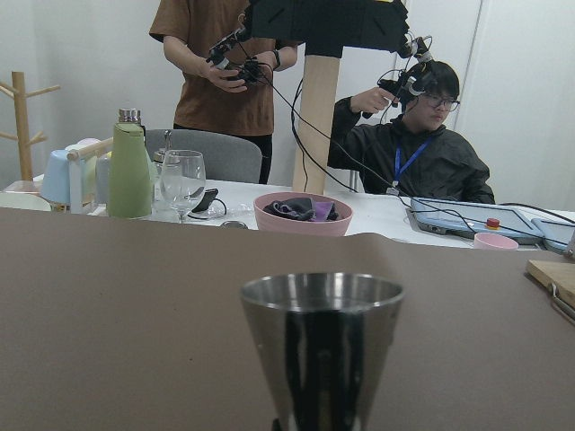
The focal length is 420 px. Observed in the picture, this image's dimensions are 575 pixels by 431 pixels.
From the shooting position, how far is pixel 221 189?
1.233 m

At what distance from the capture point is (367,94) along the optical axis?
1319 mm

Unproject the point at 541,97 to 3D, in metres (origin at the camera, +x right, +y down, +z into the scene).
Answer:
(1.537, -0.733, 2.527)

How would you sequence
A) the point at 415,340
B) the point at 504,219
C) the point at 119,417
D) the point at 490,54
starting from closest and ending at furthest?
the point at 119,417
the point at 415,340
the point at 504,219
the point at 490,54

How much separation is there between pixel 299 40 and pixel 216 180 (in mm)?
491

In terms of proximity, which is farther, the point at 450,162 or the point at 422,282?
the point at 450,162

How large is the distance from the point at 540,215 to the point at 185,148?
110.2 centimetres

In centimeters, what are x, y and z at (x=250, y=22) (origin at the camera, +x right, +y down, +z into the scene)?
(-10.2, -52.8, 112.8)

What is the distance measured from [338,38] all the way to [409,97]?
0.289 metres

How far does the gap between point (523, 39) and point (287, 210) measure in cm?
237.1

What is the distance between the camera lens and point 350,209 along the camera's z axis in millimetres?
835

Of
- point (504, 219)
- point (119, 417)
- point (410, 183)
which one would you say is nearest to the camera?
point (119, 417)

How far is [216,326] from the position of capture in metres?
0.399

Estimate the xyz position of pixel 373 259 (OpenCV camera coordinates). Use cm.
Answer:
(11.8, 5.8, 58.0)

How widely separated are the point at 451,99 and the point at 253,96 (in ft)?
2.314

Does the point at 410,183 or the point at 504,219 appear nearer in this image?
the point at 504,219

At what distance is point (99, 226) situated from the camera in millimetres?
603

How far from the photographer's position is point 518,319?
467 mm

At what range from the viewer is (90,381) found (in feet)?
1.039

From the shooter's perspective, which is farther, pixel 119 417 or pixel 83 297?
pixel 83 297

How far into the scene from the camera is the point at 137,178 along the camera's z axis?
684 millimetres

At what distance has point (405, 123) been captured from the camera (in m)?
1.582

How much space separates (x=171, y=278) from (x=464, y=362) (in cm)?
31.7
